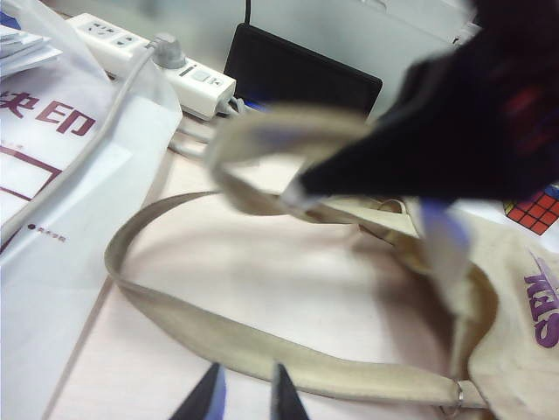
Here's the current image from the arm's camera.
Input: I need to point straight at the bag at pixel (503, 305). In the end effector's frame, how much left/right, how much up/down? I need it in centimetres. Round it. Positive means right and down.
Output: [+17, +12]
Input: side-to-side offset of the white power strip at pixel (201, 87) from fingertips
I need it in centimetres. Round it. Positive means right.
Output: -9
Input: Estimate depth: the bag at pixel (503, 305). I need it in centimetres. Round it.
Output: 29
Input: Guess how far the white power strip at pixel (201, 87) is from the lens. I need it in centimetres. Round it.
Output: 44
